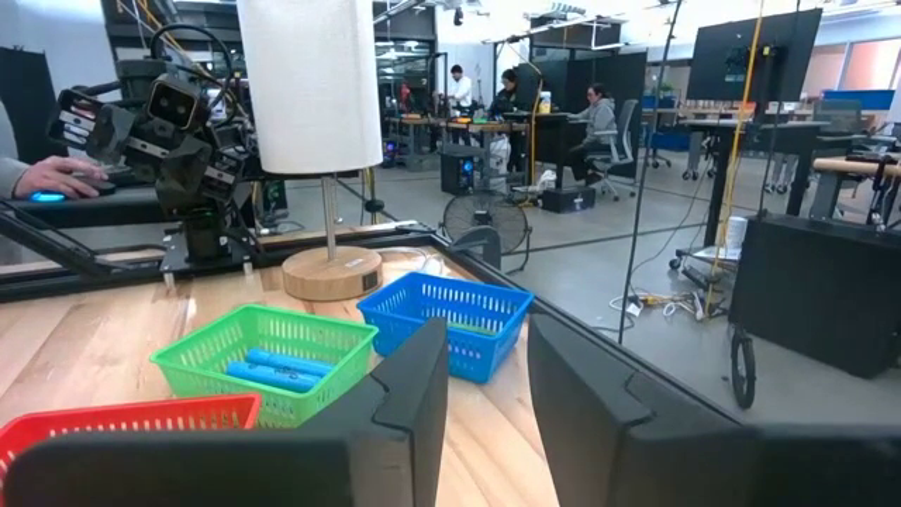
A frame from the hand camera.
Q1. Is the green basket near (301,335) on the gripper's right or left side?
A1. Left.

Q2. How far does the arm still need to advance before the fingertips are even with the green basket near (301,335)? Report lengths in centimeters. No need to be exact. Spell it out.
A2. Twenty-nine centimetres.

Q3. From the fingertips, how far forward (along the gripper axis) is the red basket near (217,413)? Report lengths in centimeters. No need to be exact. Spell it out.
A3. Sixteen centimetres.

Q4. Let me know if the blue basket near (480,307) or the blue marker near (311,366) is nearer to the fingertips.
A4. The blue marker.

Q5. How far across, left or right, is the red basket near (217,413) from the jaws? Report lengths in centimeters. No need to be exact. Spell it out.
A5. Left seventeen centimetres.

